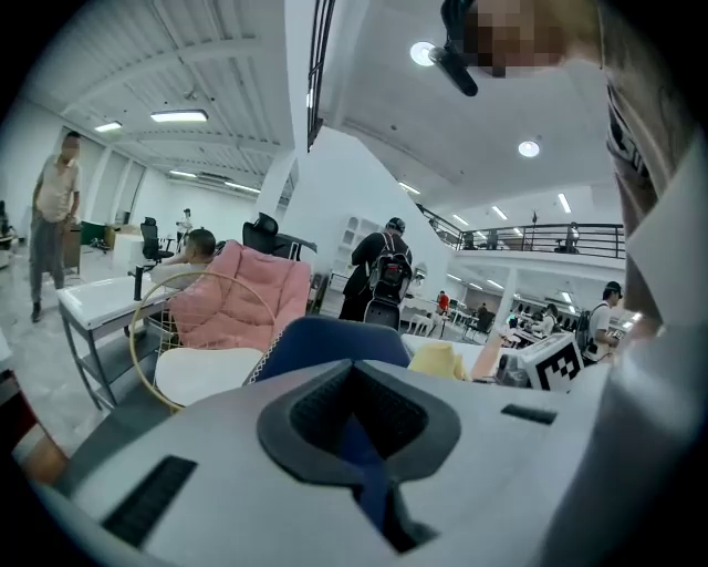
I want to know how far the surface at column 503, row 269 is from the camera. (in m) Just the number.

4.60

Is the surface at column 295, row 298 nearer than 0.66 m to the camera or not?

no

